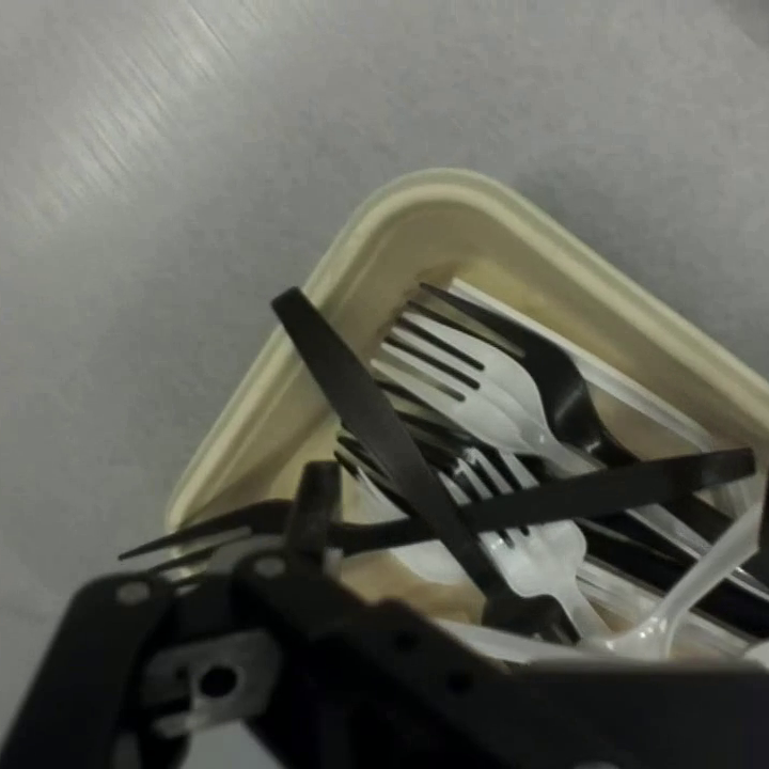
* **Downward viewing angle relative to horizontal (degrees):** 65
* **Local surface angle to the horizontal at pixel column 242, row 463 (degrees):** 64
